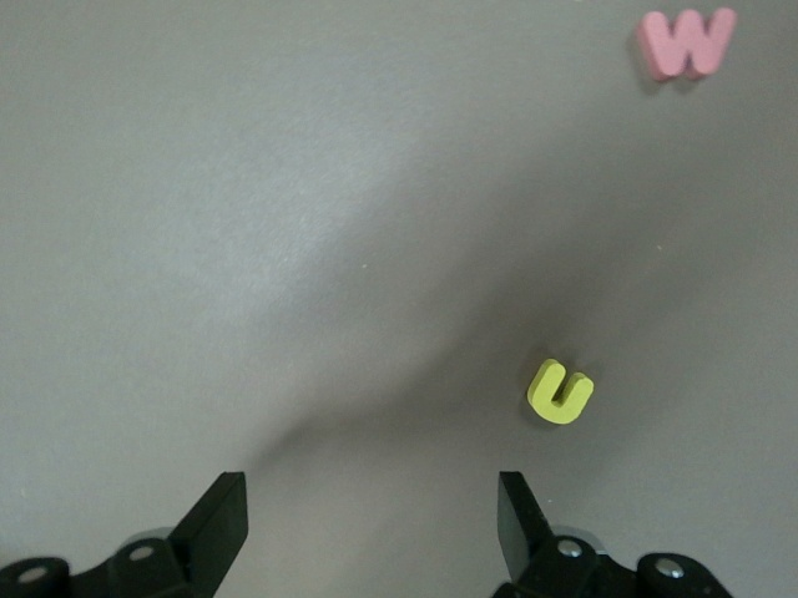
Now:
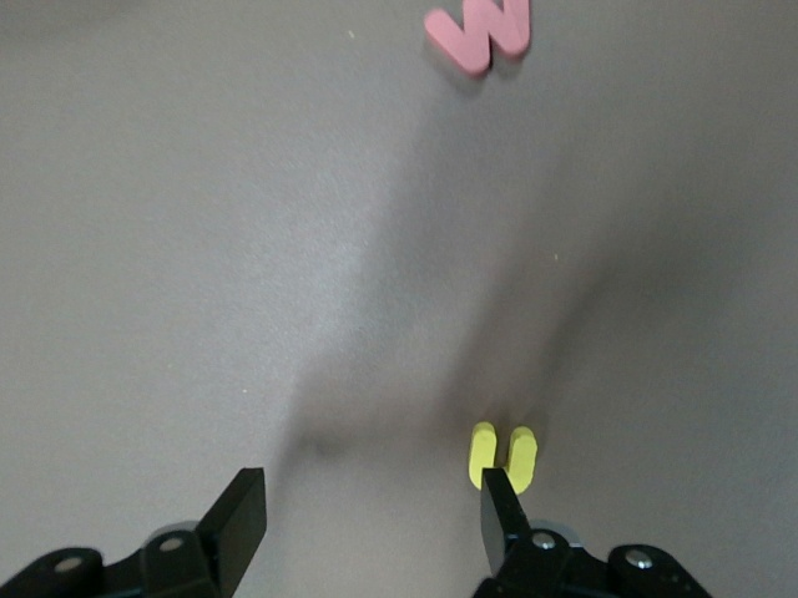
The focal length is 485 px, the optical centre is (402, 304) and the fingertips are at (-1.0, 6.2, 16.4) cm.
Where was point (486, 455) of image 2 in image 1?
[552, 383]
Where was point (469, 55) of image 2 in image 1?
[668, 60]
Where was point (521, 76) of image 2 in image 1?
[693, 94]
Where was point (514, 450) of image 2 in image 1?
[574, 388]
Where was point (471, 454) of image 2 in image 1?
[541, 380]
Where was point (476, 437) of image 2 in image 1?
[549, 369]
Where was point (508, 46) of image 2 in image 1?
[698, 66]
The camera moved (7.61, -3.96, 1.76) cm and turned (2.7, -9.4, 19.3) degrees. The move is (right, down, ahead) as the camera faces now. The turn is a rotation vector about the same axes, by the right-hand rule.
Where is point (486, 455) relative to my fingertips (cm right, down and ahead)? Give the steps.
Match in image 1: (552, 383)
Lens distortion: small
Without the rotation = (552, 383) rotated by (-2.7, 9.4, -19.3) degrees = (668, 340)
Shift in x = 668 - 486 = 182 px
Pixels from centre = 668 - 402 = 266 px
Depth = (focal length * move right - pixels from centre * move ahead) / shift = (485 * 7.61 - 266 * 1.76) / 182 = (3690.85 - 468.16) / 182 = 3222.69 / 182 = 17.7 cm
Right of the camera = (x - centre x) * depth / focal length = (486 - 402) * 17.7 / 485 = 3.1 cm
Down from the camera = (y - centre y) * depth / focal length = (455 - 304) * 17.7 / 485 = 5.5 cm
Offset = (right, down, depth) - fingertips = (3.1, 5.5, 17.7) - (-1.0, 6.2, 16.4) = (4.1, -0.7, 1.3) cm
Between the fingers? maybe
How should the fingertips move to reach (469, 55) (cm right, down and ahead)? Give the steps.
Match in image 1: (668, 60)
Lens distortion: small
Without the rotation = (668, 60) rotated by (-2.7, 9.4, -19.3) degrees = (668, -26)
Shift in x = 668 - 469 = 199 px
Pixels from centre = 668 - 402 = 266 px
Depth = (focal length * move right - pixels from centre * move ahead) / shift = (485 * 7.61 - 266 * 1.76) / 199 = (3690.85 - 468.16) / 199 = 3222.69 / 199 = 16.2 cm
Right of the camera = (x - centre x) * depth / focal length = (469 - 402) * 16.2 / 485 = 2.2 cm
Down from the camera = (y - centre y) * depth / focal length = (55 - 304) * 16.2 / 485 = -8.3 cm
Offset = (right, down, depth) - fingertips = (2.2, -8.3, 16.2) - (-1.0, 6.2, 16.4) = (3.2, -14.5, -0.2) cm
Between the fingers? no
